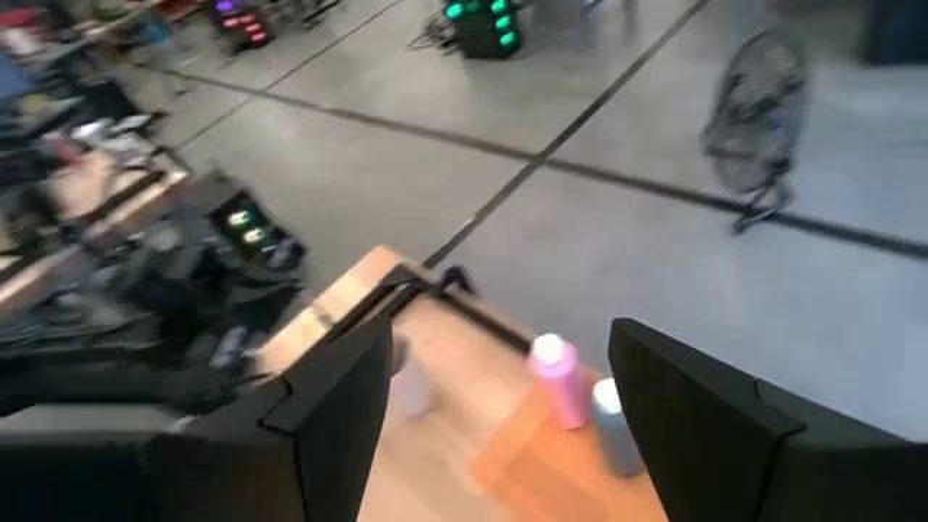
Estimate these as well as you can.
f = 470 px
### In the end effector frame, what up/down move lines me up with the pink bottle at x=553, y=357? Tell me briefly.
Looks like 22.4 centimetres down.

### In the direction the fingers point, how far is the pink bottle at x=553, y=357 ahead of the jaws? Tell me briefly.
The pink bottle at x=553, y=357: 34.2 centimetres.

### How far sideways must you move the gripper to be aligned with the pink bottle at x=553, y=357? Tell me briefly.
8.7 centimetres right, approximately.

